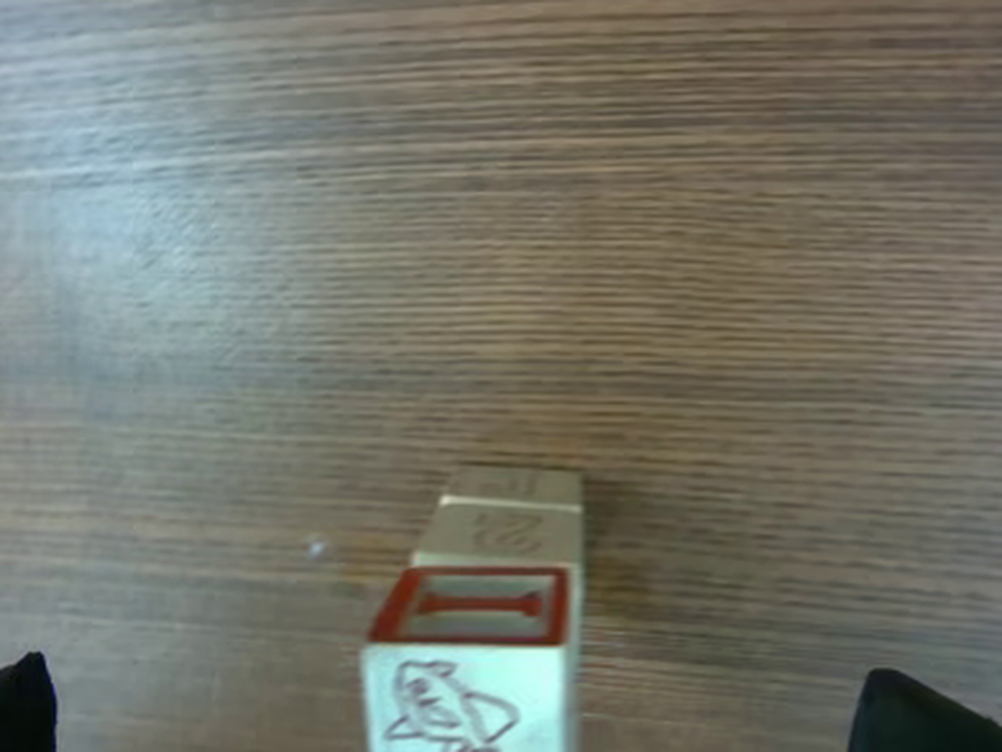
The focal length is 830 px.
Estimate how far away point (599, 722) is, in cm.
21.5
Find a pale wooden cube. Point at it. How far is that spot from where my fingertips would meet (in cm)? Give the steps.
Where the fingertips would meet: pixel (450, 709), depth: about 9.5 cm
Pale wooden cube: pixel (469, 653), depth: about 11.8 cm
Ahead = object depth - fingertip depth = 11.8 - 9.5 = 2.3 cm
Right of the fingertips: about 0.3 cm
Down from the fingertips: about 0.1 cm
Distance = sqrt(ahead^2 + right^2 + down^2) = sqrt(2.3^2 + 0.3^2 + 0.1^2) = 2.3 cm
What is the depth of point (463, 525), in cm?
16.4
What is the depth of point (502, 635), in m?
0.121
